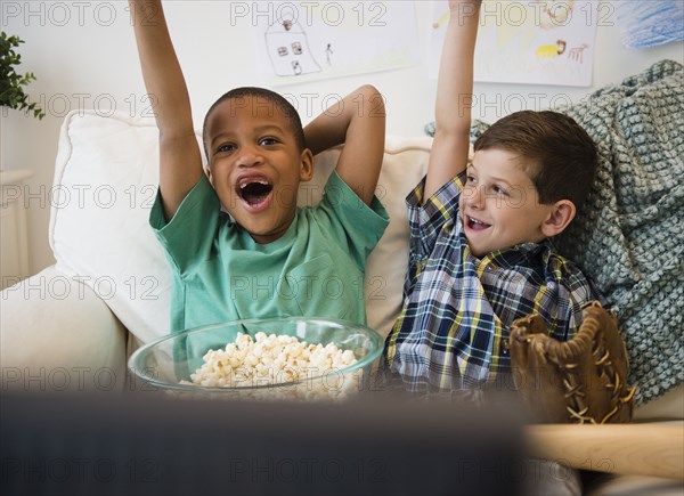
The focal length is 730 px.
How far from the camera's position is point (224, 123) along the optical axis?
1.28 m

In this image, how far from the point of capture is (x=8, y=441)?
0.23 m

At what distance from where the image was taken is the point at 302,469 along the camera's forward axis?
23 centimetres

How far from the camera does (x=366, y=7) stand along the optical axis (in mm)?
1775

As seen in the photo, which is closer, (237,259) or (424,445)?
(424,445)

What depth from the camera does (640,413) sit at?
131cm

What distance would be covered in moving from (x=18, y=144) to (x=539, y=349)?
4.60 ft

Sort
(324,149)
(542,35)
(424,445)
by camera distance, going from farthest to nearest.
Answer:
1. (542,35)
2. (324,149)
3. (424,445)

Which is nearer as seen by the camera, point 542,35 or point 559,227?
point 559,227

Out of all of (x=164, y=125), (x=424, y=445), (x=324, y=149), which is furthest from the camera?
(x=324, y=149)

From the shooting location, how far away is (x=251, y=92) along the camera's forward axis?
132 cm

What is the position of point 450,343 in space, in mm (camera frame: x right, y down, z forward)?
(184, 161, 1227)

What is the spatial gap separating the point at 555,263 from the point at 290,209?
482mm

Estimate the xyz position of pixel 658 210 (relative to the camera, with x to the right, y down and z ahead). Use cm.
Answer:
(54, -6, 125)

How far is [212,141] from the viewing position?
1283 mm

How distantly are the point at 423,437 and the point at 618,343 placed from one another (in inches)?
39.1

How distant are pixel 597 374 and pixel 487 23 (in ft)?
3.37

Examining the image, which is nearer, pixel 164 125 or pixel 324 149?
pixel 164 125

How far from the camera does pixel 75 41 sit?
70.0 inches

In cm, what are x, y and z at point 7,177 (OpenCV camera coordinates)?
(-77, -16, 168)

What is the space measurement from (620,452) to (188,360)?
609mm

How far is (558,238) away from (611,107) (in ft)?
0.84

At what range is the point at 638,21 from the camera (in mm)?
1754
